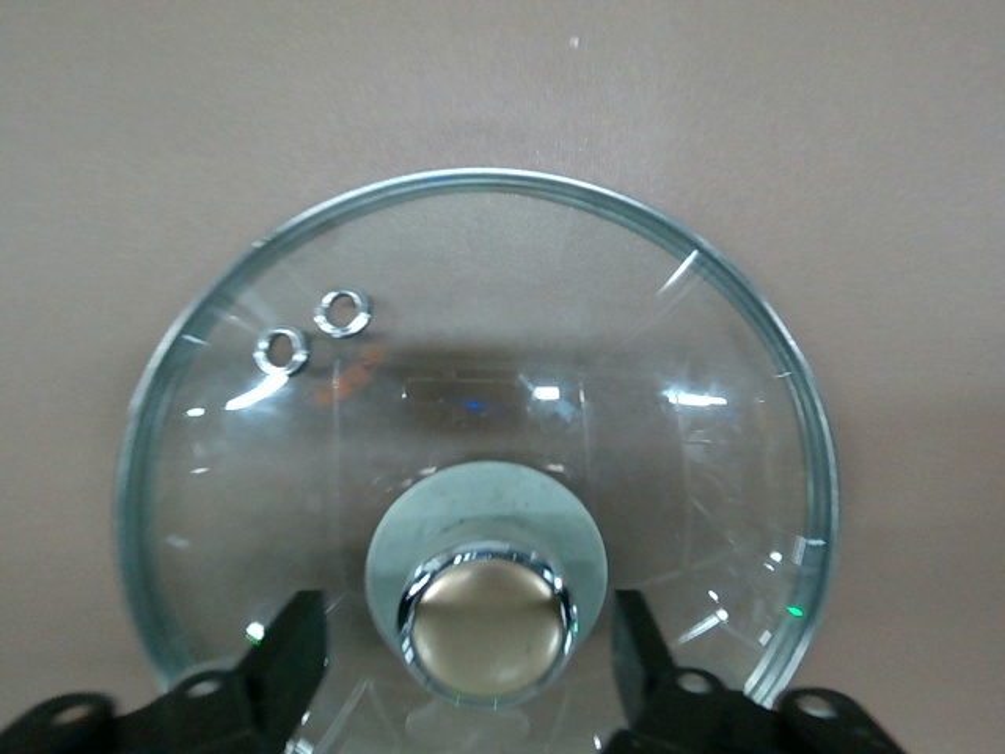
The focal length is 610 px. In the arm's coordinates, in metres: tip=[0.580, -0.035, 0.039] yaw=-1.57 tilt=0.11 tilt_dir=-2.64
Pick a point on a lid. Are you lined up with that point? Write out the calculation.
Lid: pixel (507, 349)
Where the gripper would land: (469, 614)
Offset right in the picture ≈ 0.015 m
Offset up in the picture ≈ 0.066 m
Picture right, in the arm's axes = (cos(yaw), sin(yaw)) = (cos(-1.57), sin(-1.57)) = (0.001, -1.000)
Picture up, in the arm's axes = (-sin(yaw), cos(yaw)) = (1.000, 0.001)
Move = offset right · picture right + offset up · picture up = 0.015 · (0.001, -1.000) + 0.066 · (1.000, 0.001) = (0.066, -0.015) m
Target = tip + move = (0.580, -0.035) + (0.066, -0.015) = (0.646, -0.050) m
Length of the move = √(0.066² + (-0.015)²) = 0.068 m
Lined up (within 0.02 m)? 0.068 ≥ 0.02, so no
